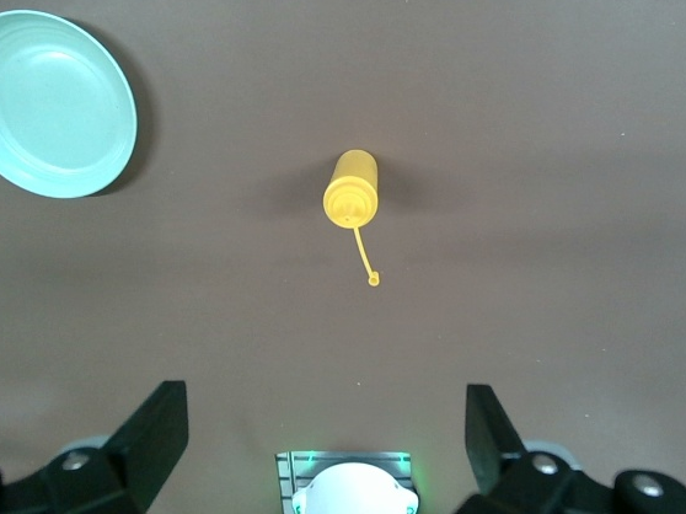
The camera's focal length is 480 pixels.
Which horizontal and vertical shift centers the end effector on the yellow bottle located at (352, 191)?
Answer: right 0.5cm, up 5.6cm
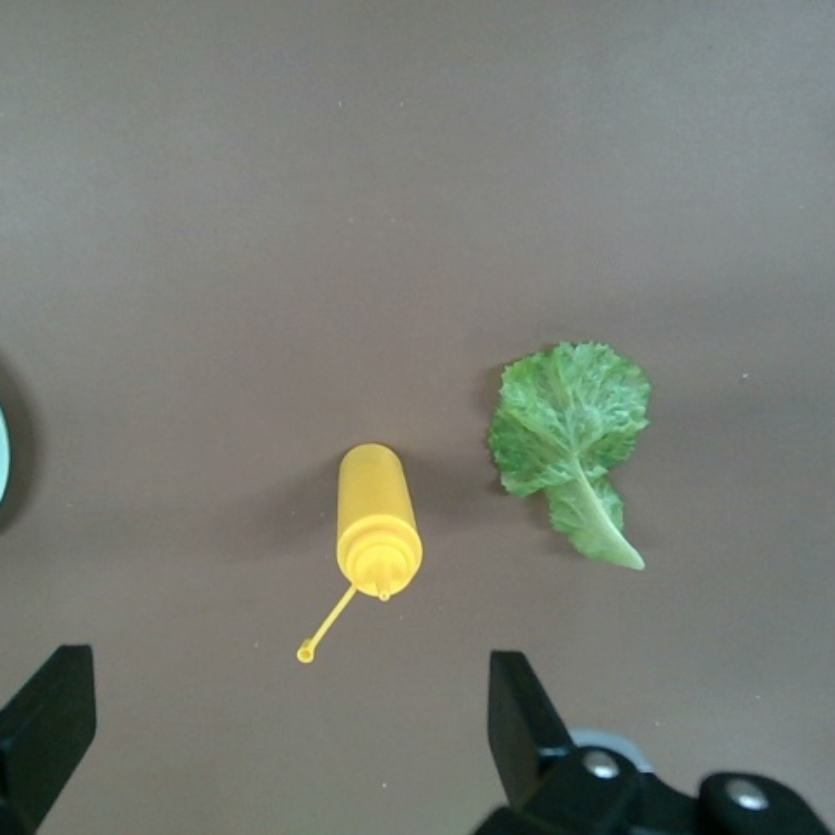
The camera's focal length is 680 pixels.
Which horizontal and vertical shift centers the end effector on the lettuce leaf located at (571, 416)?
Answer: right 17.7cm, up 2.6cm
